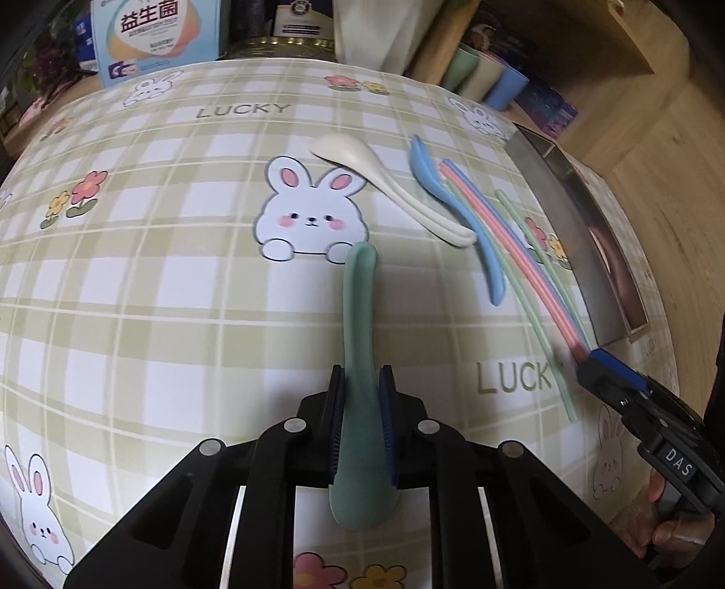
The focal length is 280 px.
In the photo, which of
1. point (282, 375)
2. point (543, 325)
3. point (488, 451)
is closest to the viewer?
point (488, 451)

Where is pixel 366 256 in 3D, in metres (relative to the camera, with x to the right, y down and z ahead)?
(0.004, -0.026, 0.160)

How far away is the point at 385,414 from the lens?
3.56 inches

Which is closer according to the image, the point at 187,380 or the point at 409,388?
the point at 187,380

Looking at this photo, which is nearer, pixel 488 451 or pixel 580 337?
pixel 488 451

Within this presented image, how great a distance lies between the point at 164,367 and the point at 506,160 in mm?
387

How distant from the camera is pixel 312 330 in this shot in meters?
0.141

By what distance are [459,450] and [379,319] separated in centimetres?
9.3

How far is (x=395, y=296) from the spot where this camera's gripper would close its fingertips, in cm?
5.2

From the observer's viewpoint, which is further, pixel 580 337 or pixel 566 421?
pixel 580 337

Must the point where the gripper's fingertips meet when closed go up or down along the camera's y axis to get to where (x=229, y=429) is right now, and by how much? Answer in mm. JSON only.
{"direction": "down", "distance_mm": 26}

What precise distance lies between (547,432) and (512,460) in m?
0.136

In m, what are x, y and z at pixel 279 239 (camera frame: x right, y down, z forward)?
(-0.048, -0.037, 0.157)

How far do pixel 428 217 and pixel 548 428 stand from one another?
0.176m

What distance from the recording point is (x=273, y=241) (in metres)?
0.156

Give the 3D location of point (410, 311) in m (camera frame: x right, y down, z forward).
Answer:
(0.029, 0.006, 0.160)

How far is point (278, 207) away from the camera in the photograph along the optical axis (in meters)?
0.166

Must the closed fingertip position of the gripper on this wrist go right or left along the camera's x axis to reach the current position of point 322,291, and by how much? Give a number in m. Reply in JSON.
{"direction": "left", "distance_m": 0.020}

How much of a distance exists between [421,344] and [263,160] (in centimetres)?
17.0

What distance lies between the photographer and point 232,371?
0.403 feet

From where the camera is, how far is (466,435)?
0.451 feet

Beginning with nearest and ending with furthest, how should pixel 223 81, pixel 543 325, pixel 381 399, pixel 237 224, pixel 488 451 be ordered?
pixel 488 451 < pixel 381 399 < pixel 237 224 < pixel 543 325 < pixel 223 81

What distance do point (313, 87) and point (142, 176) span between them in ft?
0.689

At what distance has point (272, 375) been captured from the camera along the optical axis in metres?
0.127

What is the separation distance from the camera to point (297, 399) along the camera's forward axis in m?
0.126

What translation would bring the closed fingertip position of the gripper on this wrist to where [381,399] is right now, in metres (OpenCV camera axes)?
(0.008, 0.003, -0.027)

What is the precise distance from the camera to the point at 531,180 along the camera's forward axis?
261 mm
